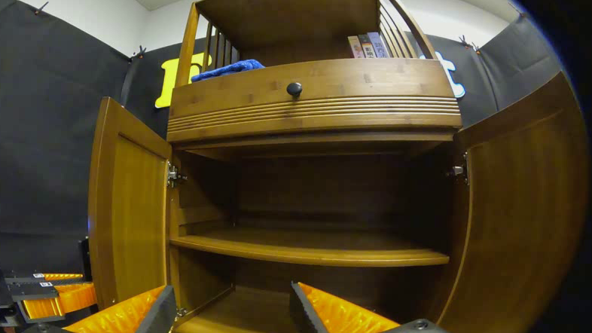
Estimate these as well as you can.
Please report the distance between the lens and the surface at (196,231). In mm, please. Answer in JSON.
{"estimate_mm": 552}
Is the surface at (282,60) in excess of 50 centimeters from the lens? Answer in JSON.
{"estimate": true}
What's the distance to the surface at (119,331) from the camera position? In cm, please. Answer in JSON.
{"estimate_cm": 6.0}
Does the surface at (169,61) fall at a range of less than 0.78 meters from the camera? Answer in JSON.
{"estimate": false}
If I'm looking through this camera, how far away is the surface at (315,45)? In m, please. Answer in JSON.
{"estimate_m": 0.843}
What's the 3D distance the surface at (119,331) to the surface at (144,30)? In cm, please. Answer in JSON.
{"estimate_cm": 254.5}
